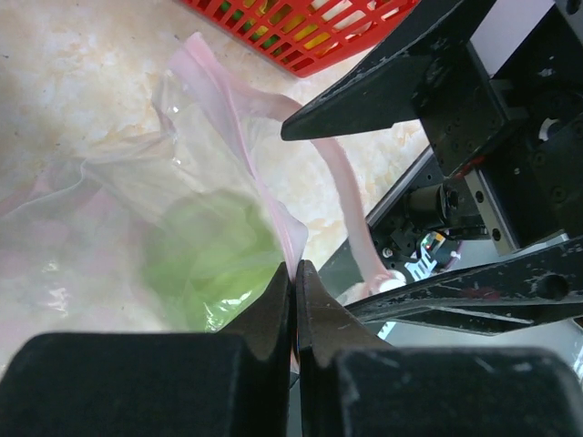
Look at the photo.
What's the extra depth of the zip-top bag located at [86, 209] beyond the spot at pixel [178, 405]? No need to be exact. Say it as you would aloud. -> thirty-three centimetres
Say which is more distant from the camera: the spot at pixel [32, 262] or the spot at pixel [292, 261]. -> the spot at pixel [32, 262]
Nearer to camera: the spot at pixel [395, 369], or the spot at pixel [420, 86]? -> the spot at pixel [395, 369]
how far away is the spot at pixel [178, 405] from the zip-top bag located at [86, 209]
No need to be exact. Say it as you would aloud. -> thirty-eight centimetres
I want to know how far the spot at pixel [32, 262] is from the spot at pixel [129, 75]. No need to be exact. Say it as you would aloud. -> twenty centimetres
Checking: how far is the spot at pixel [488, 212] from my camera right now? No need to be exact. Say it as you would aloud. -> eighteen centimetres
Compute the depth of the spot at pixel [129, 75] in camera coordinates. No need to be exact. Say it as you would aloud. -> thirty-nine centimetres
